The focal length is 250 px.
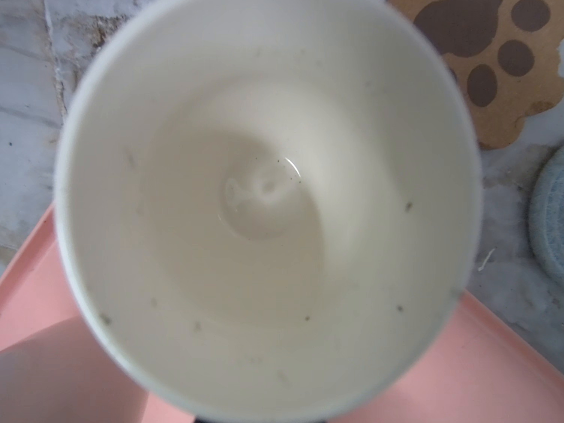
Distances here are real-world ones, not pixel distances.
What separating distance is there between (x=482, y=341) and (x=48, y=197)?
31.3cm

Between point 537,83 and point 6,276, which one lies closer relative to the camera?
point 6,276

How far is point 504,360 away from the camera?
19.6 centimetres

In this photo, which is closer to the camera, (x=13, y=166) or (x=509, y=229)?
(x=13, y=166)

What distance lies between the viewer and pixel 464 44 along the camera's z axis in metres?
0.17

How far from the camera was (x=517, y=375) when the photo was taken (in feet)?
0.65

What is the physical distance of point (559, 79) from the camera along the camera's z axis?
0.597 ft

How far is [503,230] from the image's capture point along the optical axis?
191 mm

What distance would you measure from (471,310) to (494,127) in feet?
0.38

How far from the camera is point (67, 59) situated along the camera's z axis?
0.15 m

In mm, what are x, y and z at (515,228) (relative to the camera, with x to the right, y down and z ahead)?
(161, 11, 192)

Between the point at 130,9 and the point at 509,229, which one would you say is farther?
the point at 509,229

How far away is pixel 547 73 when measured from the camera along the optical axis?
0.592 ft

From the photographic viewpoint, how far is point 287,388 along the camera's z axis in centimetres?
5.7

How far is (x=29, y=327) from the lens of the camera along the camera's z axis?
0.510ft

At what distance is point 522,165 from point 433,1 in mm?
119

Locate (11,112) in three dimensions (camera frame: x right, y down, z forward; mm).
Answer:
(-177, -61, 148)

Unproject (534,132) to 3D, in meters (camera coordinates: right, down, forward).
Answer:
(0.170, -0.050, 0.188)

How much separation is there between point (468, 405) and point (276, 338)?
20.9cm

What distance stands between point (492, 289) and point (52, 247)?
303mm

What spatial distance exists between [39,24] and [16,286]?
16.0 centimetres
